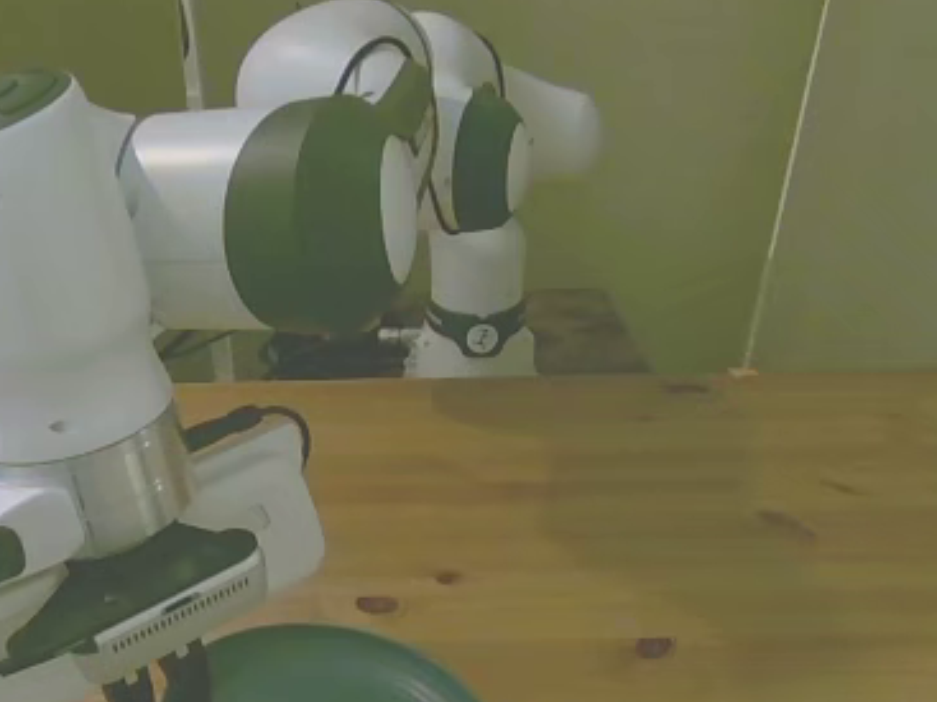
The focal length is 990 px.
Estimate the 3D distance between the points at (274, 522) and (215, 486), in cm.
4.0
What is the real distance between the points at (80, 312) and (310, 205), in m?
0.095
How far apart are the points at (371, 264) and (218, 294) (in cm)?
6.6
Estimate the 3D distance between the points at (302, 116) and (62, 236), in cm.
10.6
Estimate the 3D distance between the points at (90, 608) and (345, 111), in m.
0.235
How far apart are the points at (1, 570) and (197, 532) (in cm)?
9.6
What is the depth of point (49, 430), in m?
0.373
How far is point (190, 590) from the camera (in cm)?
45.9
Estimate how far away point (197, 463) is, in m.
0.454
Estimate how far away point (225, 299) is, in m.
0.413
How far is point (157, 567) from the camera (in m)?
0.447
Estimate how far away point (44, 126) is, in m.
0.339
